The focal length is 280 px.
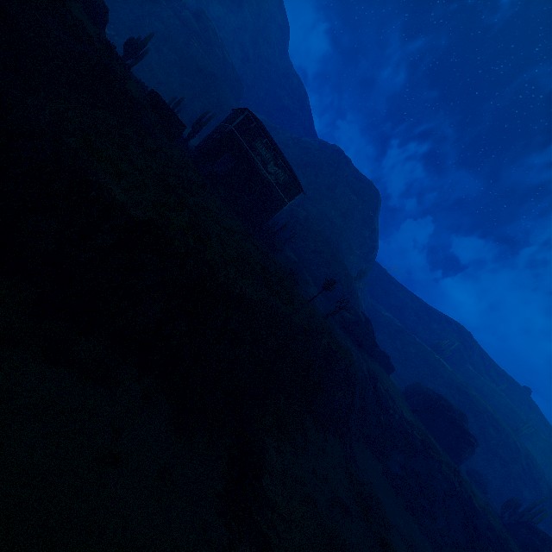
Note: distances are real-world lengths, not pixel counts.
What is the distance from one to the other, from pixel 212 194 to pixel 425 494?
1299 inches

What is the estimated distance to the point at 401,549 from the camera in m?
18.2

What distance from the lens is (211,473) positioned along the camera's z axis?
1233 cm

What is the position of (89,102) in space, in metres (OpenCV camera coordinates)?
(-10.45, -9.73, 15.45)

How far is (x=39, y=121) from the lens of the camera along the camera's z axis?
480 inches

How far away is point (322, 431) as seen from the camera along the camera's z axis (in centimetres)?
1948

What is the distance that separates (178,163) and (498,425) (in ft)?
231

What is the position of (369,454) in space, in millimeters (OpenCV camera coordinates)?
(9017, 17161, 26594)

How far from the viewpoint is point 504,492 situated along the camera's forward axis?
45.1 m

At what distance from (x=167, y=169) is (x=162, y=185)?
3684 millimetres

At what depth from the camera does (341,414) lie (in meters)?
22.3

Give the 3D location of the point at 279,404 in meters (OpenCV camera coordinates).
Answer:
(0.24, 8.12, 17.39)

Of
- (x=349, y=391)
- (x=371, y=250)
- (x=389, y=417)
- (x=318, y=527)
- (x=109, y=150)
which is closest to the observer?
(x=318, y=527)

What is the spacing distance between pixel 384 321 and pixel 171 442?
74351 mm

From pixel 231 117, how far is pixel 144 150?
51.4 feet

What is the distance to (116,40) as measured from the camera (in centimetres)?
4150

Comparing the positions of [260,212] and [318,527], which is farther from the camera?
[260,212]

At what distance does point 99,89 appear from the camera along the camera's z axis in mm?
16156

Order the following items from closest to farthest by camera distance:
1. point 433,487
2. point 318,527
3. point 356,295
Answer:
point 318,527
point 433,487
point 356,295

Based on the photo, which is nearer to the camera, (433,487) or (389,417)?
(433,487)

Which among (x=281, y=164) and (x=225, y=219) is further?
(x=281, y=164)

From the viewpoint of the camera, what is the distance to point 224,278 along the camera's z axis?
16.3 meters

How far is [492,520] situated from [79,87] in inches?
1894
